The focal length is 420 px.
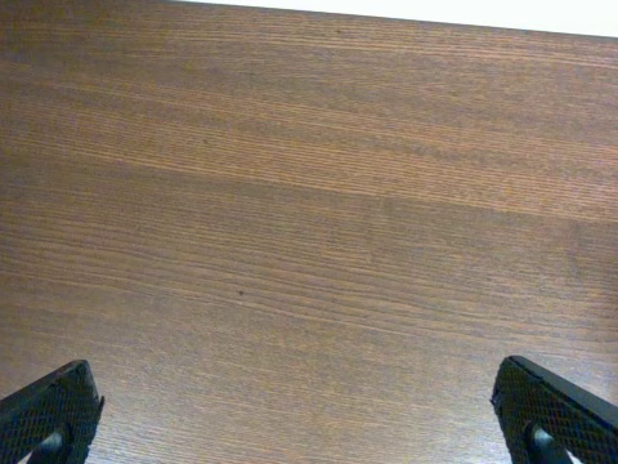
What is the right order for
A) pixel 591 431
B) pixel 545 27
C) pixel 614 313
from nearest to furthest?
1. pixel 591 431
2. pixel 614 313
3. pixel 545 27

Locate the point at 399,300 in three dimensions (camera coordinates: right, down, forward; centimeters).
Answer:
(7.1, 5.4, 33.0)

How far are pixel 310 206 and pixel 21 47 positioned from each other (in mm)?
304

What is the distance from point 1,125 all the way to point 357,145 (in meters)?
0.317

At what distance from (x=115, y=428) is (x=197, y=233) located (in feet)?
0.564

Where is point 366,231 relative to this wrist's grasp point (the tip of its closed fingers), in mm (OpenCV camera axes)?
(48, -34, 241)

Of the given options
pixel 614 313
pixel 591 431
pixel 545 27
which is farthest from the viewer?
pixel 545 27

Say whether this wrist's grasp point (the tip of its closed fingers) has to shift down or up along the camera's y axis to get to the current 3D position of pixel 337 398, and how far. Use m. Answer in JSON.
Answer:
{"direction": "down", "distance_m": 0.096}

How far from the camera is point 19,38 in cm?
37.4

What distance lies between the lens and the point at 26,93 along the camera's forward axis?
36.8 cm

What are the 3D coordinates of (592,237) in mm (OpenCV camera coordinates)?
(219, 4, 324)

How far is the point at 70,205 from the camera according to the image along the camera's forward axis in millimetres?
356

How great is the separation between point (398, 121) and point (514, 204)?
112 mm

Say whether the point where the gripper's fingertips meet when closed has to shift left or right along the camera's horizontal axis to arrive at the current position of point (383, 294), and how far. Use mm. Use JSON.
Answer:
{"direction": "right", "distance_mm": 61}

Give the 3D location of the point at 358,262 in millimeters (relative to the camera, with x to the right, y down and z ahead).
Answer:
(39, 24, 335)

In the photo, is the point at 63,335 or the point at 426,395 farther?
the point at 63,335

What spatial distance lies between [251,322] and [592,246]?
0.272 meters

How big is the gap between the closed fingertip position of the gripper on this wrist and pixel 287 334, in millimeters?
243

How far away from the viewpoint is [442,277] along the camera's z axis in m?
0.329

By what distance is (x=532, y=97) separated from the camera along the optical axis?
1.106 feet

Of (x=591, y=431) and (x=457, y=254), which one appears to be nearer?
(x=591, y=431)

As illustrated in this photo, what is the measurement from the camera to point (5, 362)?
346 mm

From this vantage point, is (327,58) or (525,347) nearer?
(525,347)

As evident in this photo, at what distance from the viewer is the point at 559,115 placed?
0.334 metres

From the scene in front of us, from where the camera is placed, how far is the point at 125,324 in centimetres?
34.3

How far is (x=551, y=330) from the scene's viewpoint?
12.59 inches

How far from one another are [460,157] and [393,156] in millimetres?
53
